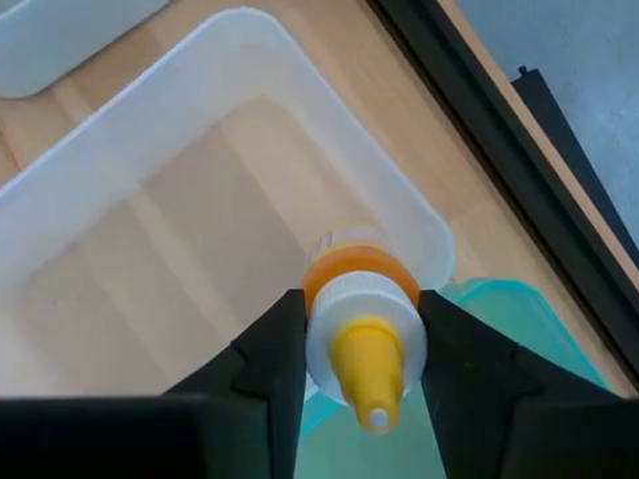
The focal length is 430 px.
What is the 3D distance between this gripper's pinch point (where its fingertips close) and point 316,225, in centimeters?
11.2

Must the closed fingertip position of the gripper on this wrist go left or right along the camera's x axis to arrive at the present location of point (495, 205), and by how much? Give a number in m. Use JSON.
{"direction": "right", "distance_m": 0.078}

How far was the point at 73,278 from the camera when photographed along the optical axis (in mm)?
216

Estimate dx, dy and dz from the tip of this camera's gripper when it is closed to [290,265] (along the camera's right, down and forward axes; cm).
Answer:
(-2.6, -0.5, 10.9)

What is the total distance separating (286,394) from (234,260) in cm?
14.9

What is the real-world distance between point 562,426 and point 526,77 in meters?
0.634

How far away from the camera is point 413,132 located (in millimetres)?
218

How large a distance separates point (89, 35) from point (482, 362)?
0.221 metres

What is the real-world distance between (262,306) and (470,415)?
0.155 meters

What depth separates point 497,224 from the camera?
8.61 inches

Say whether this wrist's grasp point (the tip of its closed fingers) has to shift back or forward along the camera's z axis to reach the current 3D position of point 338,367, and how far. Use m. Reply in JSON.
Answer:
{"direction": "back", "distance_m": 0.026}

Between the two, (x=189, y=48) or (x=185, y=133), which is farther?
(x=185, y=133)

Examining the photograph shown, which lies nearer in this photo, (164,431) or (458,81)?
(164,431)

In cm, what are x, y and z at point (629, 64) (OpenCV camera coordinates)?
(77.6, -43.9, 106.5)

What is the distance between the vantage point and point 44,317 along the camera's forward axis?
216mm

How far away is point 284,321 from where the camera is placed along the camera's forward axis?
86 mm

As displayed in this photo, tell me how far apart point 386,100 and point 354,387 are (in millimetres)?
173

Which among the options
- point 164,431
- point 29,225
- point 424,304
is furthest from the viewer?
point 29,225

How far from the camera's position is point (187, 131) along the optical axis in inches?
8.54

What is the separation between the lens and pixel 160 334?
217 mm

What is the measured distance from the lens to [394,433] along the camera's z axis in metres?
0.219

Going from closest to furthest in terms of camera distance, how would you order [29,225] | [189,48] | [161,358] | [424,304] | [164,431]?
[164,431]
[424,304]
[189,48]
[29,225]
[161,358]

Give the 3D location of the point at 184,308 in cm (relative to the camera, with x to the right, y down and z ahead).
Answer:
(-6.8, 3.4, 21.7)

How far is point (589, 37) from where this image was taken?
1062 mm

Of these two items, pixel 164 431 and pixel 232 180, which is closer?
pixel 164 431

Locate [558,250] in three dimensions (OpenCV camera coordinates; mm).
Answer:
(115, 5, 207)

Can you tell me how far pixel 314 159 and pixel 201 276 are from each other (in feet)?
0.268
